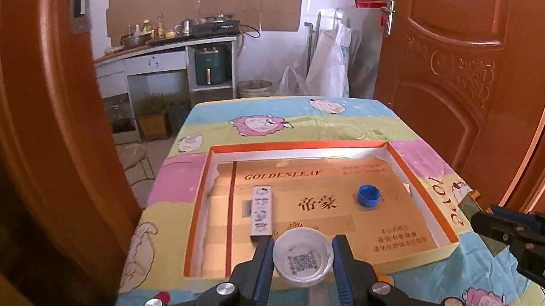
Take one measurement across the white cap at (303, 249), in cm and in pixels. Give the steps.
Physical span ≈ 3.1 cm
Endpoints: (303, 227), (303, 288)
Span in pixels = 288 − 227 = 61 px
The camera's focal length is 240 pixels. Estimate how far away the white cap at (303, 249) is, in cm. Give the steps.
Distance from the camera = focal length × physical span / span in pixels = 240 × 3.1 / 61 = 12.2 cm
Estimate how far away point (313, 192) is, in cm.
32.8
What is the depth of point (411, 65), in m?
0.824
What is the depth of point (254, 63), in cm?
186.8
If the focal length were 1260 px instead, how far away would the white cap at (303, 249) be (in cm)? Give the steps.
Distance from the camera = focal length × physical span / span in pixels = 1260 × 3.1 / 61 = 64.0 cm
